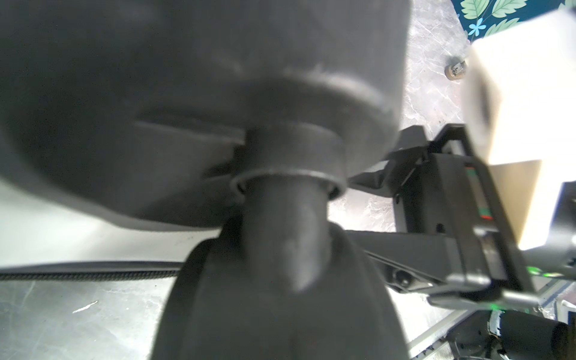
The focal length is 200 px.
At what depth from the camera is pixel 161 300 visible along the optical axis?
200 mm

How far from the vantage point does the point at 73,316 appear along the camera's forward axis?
0.180 meters

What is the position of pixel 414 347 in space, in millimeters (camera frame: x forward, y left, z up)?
(264, -180, -204)

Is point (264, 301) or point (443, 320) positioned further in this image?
point (443, 320)

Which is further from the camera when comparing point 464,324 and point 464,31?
point 464,31

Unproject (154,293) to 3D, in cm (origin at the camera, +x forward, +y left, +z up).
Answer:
(19.9, 12.2, -10.4)

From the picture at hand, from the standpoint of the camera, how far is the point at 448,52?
43.3 centimetres

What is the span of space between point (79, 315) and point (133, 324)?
0.147 feet

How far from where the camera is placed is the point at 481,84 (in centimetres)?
6.4

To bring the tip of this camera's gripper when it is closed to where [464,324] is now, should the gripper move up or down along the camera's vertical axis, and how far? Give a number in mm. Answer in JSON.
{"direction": "down", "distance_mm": 136}

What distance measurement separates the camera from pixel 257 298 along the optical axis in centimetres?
4.9

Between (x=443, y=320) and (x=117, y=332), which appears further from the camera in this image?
(x=443, y=320)

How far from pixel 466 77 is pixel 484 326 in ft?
1.268

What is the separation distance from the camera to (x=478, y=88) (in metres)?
0.066

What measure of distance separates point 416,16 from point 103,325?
27.03 inches

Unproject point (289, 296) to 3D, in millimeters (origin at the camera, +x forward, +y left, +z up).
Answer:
(49, -3, -26)

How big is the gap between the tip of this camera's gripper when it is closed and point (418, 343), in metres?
0.298

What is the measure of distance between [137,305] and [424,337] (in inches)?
13.96

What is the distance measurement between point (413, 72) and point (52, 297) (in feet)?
1.913

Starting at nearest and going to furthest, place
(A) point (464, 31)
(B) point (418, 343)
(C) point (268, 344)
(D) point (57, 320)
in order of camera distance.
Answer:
(C) point (268, 344)
(D) point (57, 320)
(B) point (418, 343)
(A) point (464, 31)

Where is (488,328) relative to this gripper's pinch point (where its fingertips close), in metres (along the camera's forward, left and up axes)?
(0.189, -0.299, -0.143)

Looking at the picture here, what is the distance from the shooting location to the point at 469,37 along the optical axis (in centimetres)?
51.0

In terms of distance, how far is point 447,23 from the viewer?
17.92 inches

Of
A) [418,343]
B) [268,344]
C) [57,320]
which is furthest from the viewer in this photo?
[418,343]

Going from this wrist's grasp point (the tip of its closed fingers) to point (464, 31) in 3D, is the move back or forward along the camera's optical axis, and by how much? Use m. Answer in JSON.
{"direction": "forward", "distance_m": 0.373}

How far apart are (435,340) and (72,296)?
1.406 ft

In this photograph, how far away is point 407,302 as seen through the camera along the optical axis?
0.277m
